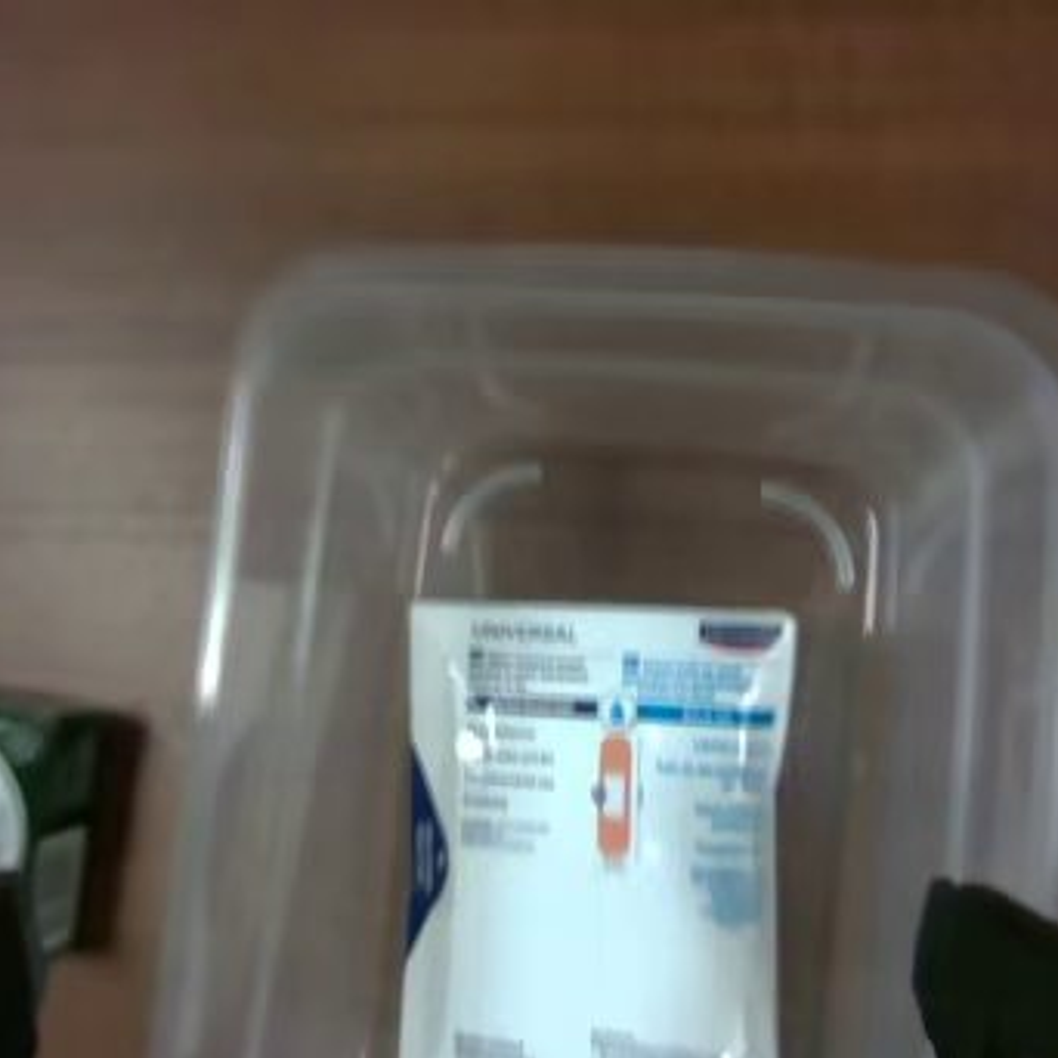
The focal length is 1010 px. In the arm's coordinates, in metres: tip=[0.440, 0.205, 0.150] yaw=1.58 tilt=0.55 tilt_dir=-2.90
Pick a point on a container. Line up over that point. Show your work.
Container: at (546, 422)
Where the gripper would land: (596, 762)
Gap right in the image: about -0.012 m
Gap up in the image: about 0.085 m
Image right, in the arm's axes = (cos(yaw), sin(yaw)) = (cos(1.58), sin(1.58)) = (-0.009, 1.000)
Image up, in the arm's axes = (-sin(yaw), cos(yaw)) = (-1.000, -0.009)
Move = gap right * image right + gap up * image up = -0.012 * (-0.009, 1.000) + 0.085 * (-1.000, -0.009) = (-0.085, -0.013) m
Target = tip + move = (0.440, 0.205) + (-0.085, -0.013) = (0.355, 0.192) m
Distance to move = sqrt((-0.085)^2 + (-0.013)^2) = 0.086 m
Already lined up (within 0.02 m)? 0.086 >= 0.02, so no
